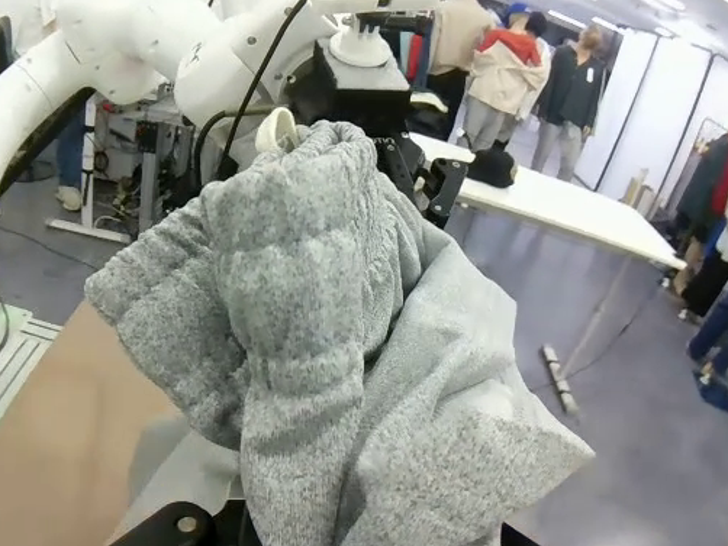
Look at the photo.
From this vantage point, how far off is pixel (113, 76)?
Seen from the camera, pixel (113, 76) lies at a depth of 62.0 cm.
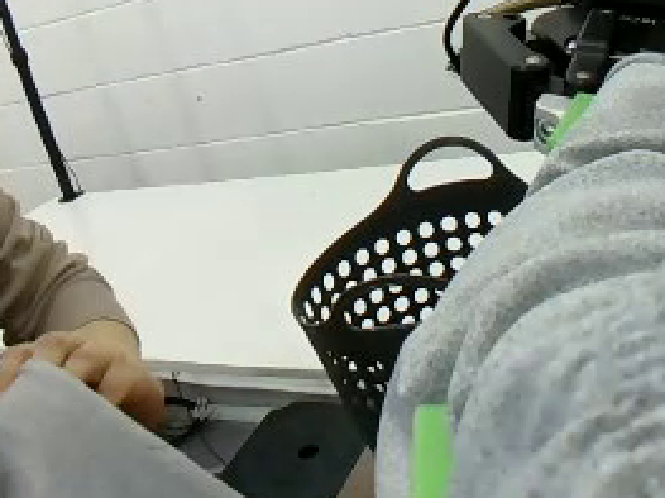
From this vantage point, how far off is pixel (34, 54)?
Seen from the camera, pixel (34, 54) lies at a depth of 216.1 cm.
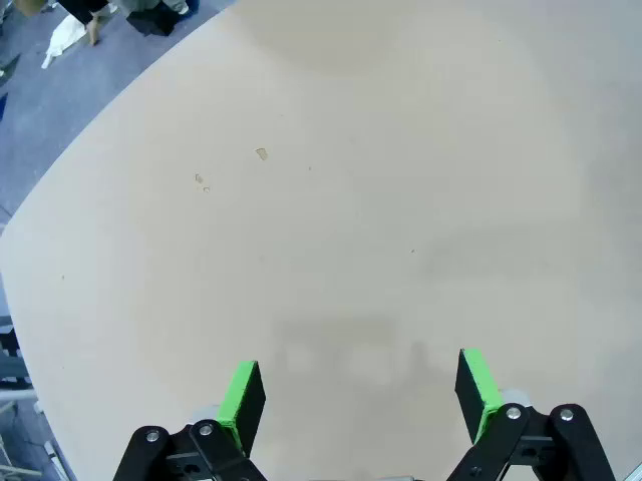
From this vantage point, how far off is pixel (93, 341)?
Seen from the camera, pixel (93, 341) lies at a depth of 28.4 cm.
